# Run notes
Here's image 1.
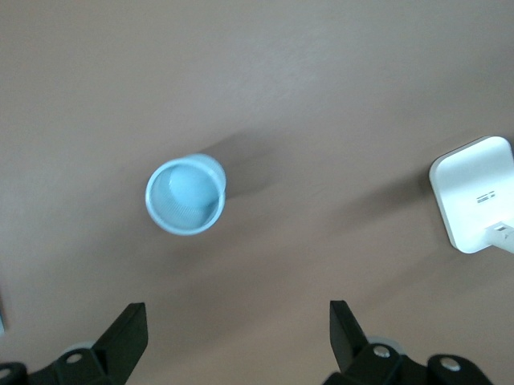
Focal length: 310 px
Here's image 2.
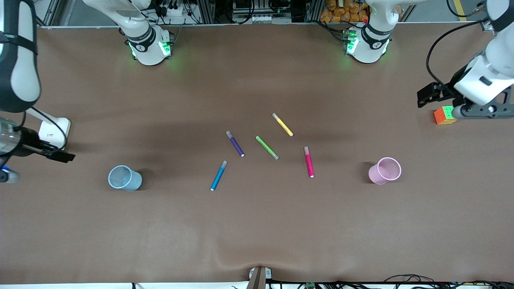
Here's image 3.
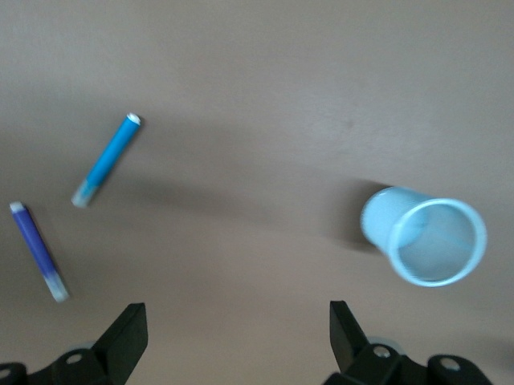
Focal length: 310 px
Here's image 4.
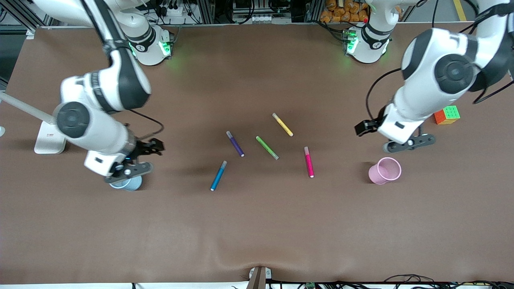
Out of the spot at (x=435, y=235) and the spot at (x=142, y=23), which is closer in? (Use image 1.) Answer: The spot at (x=142, y=23)
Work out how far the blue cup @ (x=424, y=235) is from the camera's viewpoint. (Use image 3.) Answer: 37.5 centimetres
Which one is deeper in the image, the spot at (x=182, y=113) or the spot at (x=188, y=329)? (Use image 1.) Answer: The spot at (x=188, y=329)
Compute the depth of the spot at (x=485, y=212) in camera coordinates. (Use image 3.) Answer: 39.1 centimetres
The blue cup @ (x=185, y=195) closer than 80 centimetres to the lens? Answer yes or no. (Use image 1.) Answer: Yes
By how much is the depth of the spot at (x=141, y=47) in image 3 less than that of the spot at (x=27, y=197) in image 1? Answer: 9.2 centimetres
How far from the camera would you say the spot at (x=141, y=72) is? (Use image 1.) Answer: 41.1 centimetres
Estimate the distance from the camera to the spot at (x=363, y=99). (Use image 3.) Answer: 36.1 centimetres
